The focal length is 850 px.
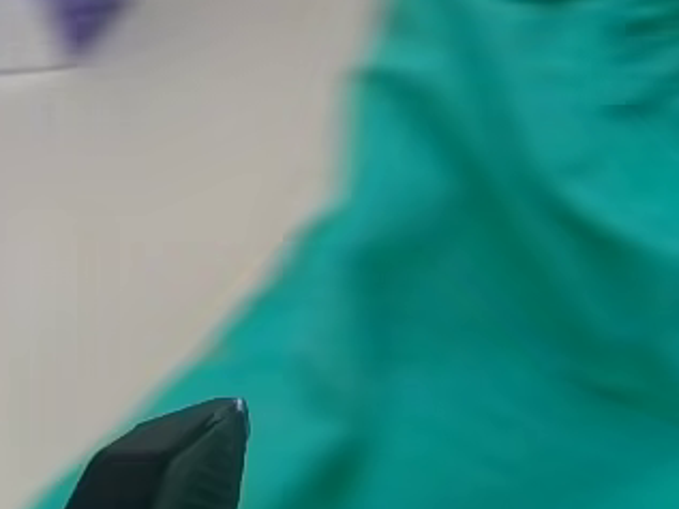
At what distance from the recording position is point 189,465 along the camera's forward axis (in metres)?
0.08

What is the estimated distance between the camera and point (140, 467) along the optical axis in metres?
0.08

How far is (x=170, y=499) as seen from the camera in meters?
0.07

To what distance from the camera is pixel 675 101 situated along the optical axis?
34.1cm

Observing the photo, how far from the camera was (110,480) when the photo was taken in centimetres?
7.5

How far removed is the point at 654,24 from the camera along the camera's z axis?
14.39 inches

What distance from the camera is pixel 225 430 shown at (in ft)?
0.31

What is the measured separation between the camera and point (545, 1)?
1.154ft
